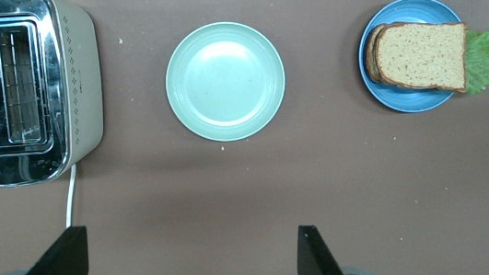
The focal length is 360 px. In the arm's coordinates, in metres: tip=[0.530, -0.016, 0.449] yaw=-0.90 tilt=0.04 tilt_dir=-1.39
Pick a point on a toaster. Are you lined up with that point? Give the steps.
Toaster: at (12, 49)
Where the gripper would land: (201, 107)
Error right in the picture ≈ -0.235 m
Error up in the picture ≈ 0.100 m
Picture right, in the arm's axes = (cos(yaw), sin(yaw)) = (cos(-0.90), sin(-0.90)) = (0.622, -0.783)
Picture up, in the arm's axes = (-sin(yaw), cos(yaw)) = (0.783, 0.622)
Move = error right × picture right + error up × picture up = -0.235 × (0.622, -0.783) + 0.100 × (0.783, 0.622) = (-0.068, 0.246) m
Target = tip + move = (0.530, -0.016) + (-0.068, 0.246) = (0.462, 0.230) m
Length of the move = √((-0.068)² + 0.246²) = 0.255 m
Lined up (within 0.02 m)? 0.255 ≥ 0.02, so no
